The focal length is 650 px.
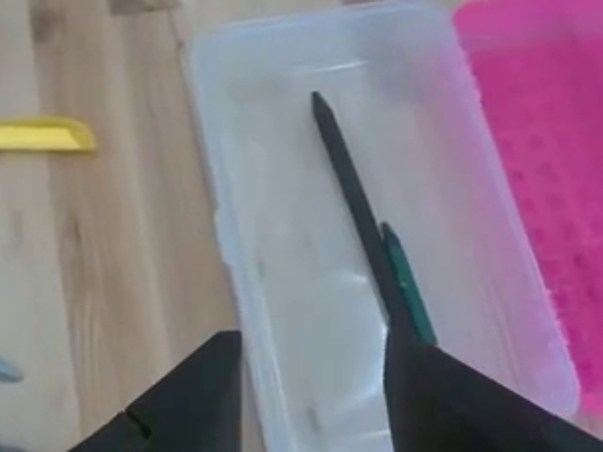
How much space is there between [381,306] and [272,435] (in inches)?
3.15

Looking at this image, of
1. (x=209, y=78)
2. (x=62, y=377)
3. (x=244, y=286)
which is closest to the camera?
(x=62, y=377)

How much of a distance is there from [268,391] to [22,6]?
24.8 centimetres

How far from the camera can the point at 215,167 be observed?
0.31m

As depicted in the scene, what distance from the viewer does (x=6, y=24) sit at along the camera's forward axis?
0.34 m

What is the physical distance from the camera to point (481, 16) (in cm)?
35.5

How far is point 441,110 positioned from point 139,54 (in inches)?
6.45

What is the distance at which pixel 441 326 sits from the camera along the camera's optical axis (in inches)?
12.29

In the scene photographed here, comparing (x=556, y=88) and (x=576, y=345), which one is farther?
(x=556, y=88)

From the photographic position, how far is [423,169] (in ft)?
1.12

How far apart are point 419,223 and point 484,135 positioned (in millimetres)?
53

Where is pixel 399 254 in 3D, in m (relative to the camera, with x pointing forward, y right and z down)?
(0.320, 0.047, 0.014)

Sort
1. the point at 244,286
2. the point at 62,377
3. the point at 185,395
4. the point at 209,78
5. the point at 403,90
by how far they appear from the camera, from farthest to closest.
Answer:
the point at 403,90, the point at 209,78, the point at 244,286, the point at 62,377, the point at 185,395

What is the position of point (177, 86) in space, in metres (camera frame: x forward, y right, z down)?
(0.344, -0.067, -0.075)

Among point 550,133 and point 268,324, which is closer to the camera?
point 268,324

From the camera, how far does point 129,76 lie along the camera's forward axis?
0.34 meters

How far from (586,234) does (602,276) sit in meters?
0.02

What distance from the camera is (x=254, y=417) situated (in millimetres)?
291

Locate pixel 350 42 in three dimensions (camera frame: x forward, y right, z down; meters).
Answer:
(0.345, 0.025, -0.096)

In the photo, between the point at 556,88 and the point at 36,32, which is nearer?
the point at 36,32

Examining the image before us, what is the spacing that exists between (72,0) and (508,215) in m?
0.26

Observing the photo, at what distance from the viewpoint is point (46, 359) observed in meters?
0.28

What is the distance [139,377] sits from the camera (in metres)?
0.29
